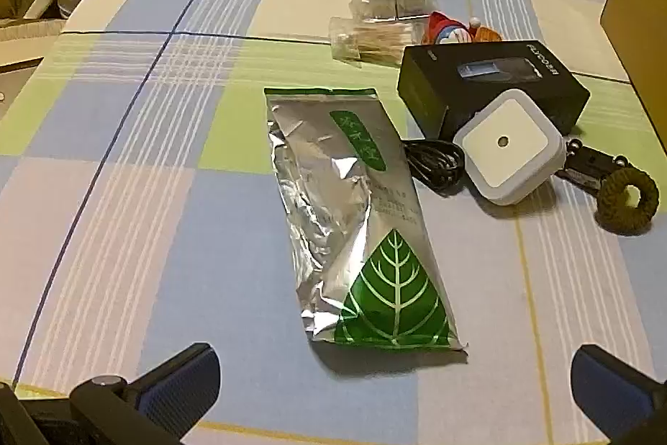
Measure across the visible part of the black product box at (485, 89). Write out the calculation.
True size ≈ 14.2 cm
Opposite edges: (399, 93), (582, 85)
Size in the image = √((582 - 399)² + (93 - 85)²) = 183 px
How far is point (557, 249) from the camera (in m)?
0.338
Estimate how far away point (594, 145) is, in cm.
41.5
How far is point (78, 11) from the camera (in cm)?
45.3
